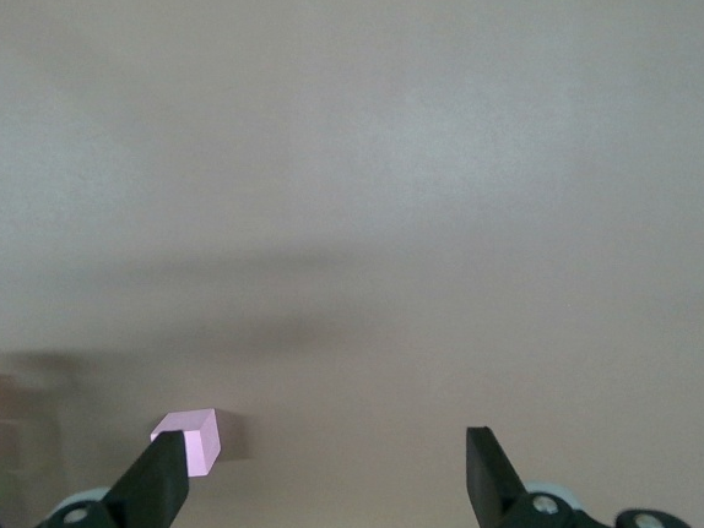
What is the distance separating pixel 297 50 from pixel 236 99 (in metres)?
0.093

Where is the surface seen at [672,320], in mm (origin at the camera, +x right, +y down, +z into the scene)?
(407, 72, 590)

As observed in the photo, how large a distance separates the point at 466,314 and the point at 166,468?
0.505m

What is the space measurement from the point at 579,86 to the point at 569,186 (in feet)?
0.385

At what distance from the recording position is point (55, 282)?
2.002 feet

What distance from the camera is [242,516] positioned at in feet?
2.153

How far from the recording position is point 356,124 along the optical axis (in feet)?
1.856

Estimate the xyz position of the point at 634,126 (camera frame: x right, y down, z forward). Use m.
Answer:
(0.337, -0.164, 0.554)

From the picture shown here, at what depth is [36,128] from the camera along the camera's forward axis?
22.80 inches

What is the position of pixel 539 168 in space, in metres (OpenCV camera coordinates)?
(0.226, -0.115, 0.566)

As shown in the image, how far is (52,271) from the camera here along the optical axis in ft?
1.995

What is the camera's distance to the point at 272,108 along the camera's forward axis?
0.566 meters

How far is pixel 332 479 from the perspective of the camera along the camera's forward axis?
0.642 meters

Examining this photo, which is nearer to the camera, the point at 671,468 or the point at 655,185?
the point at 655,185

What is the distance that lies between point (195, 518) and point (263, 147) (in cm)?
51.4

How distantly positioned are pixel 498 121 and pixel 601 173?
14.1 centimetres

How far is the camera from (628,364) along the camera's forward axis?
60.1cm

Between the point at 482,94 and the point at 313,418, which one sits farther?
the point at 313,418

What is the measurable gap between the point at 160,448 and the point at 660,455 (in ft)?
2.302

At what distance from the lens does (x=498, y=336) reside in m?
0.602

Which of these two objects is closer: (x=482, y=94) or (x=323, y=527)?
(x=482, y=94)
